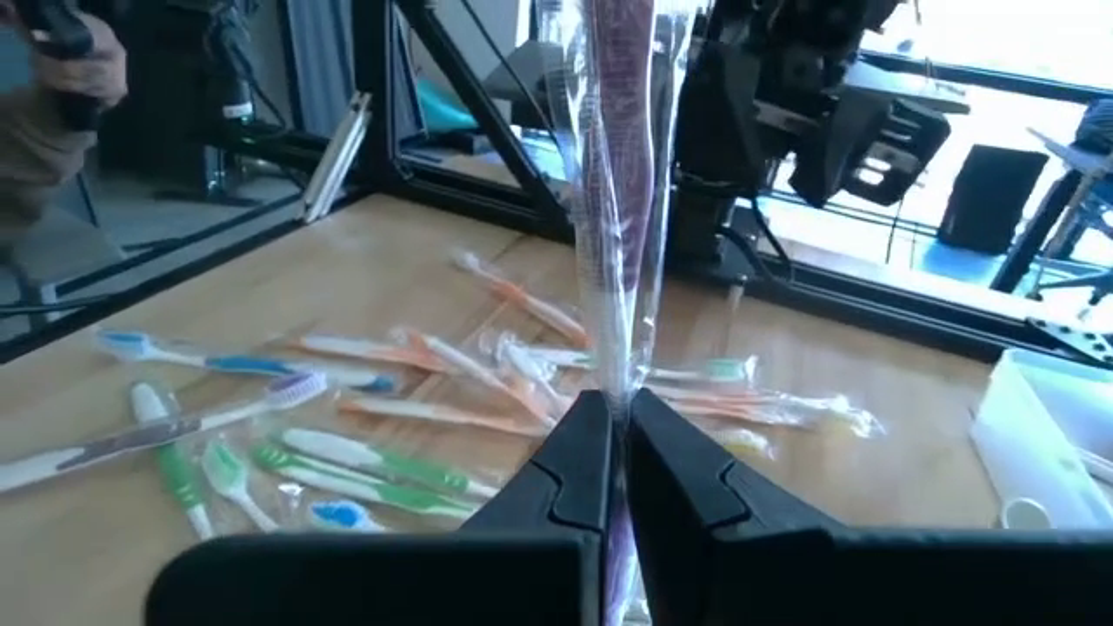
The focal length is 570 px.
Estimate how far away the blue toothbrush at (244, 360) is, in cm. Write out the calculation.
Actual span ≈ 19.9 cm
Endpoints: (95, 341), (397, 381)
Span in pixels = √((397 − 95)² + (381 − 341)²) = 305 px
Distance = focal length × actual span ÷ span in pixels = 570 × 19.9 ÷ 305 = 37.2 cm
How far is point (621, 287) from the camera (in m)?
0.098
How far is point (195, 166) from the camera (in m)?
2.437
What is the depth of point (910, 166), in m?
0.322
